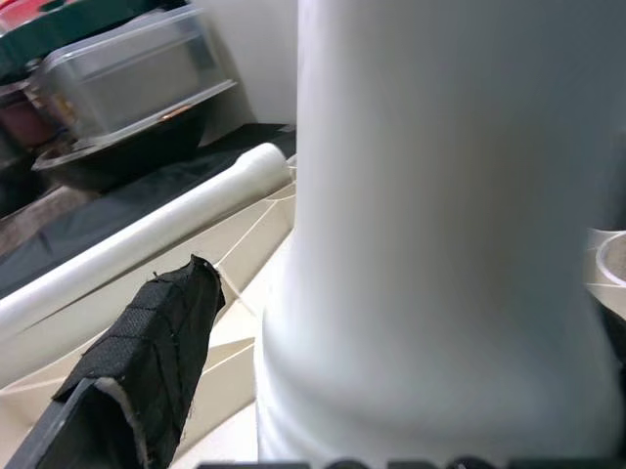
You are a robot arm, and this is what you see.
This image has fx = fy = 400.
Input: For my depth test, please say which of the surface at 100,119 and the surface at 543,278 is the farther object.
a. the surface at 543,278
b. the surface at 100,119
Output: b.
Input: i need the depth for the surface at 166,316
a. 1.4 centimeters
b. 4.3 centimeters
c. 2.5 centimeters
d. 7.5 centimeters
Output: d.
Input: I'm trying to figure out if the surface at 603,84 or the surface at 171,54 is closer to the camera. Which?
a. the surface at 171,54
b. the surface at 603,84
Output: b.
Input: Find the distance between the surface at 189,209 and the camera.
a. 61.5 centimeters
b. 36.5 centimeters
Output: b.
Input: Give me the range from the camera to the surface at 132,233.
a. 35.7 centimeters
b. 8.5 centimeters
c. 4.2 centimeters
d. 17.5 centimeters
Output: a.
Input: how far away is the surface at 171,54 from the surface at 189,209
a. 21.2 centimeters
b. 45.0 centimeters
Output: b.
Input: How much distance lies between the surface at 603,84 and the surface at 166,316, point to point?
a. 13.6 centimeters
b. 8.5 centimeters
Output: b.
